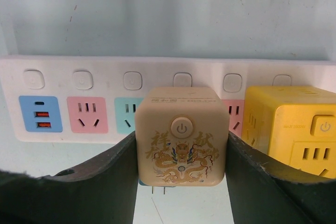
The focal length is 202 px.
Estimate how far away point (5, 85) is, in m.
0.168
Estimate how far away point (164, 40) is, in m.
0.187
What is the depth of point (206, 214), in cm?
24.6
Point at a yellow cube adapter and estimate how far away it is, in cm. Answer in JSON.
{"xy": [305, 126], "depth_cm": 11.7}
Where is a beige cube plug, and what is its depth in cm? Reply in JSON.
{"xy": [182, 135], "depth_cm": 11.7}
